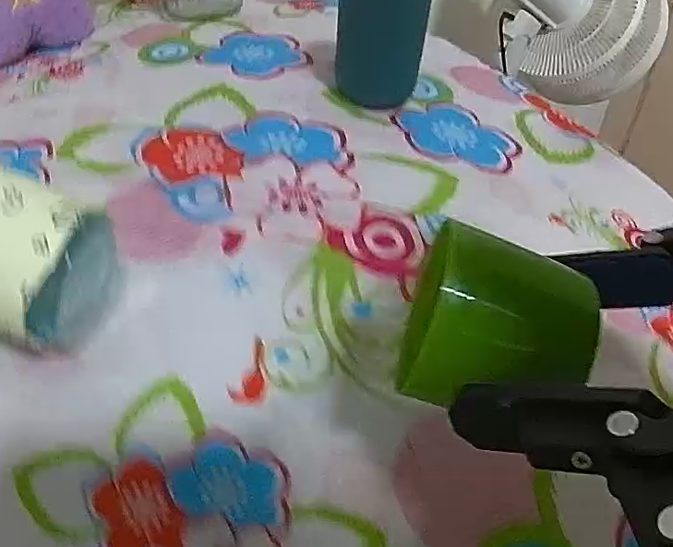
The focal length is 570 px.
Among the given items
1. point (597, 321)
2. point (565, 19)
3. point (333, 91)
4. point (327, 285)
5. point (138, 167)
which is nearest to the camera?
point (597, 321)

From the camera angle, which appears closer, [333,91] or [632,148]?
[333,91]

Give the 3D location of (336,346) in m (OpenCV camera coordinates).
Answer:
(0.000, 0.029, 0.228)

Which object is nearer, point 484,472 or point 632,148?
point 484,472

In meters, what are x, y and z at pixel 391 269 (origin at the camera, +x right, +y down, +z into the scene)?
(0.026, -0.002, 0.263)

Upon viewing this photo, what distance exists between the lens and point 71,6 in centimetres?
42.4

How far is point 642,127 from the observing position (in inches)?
47.57

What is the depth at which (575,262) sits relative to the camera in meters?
0.170

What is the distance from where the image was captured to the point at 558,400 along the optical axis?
12.3 centimetres

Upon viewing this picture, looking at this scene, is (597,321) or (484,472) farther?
(484,472)

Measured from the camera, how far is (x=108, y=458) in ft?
0.599

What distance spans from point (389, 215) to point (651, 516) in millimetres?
215

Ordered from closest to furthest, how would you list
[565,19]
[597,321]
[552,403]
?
[552,403] < [597,321] < [565,19]

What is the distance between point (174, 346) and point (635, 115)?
52.92 inches

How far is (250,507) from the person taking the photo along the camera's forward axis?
177 millimetres

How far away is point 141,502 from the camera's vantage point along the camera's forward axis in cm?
17.3

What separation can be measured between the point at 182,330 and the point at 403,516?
0.378 ft

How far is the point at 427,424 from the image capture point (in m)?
0.208

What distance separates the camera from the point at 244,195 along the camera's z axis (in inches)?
11.48

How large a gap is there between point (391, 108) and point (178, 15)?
0.775ft

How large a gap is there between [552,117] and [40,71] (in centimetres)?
40.2

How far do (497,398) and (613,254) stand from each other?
69 millimetres

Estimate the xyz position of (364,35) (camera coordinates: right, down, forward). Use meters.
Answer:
(0.023, -0.149, 0.334)
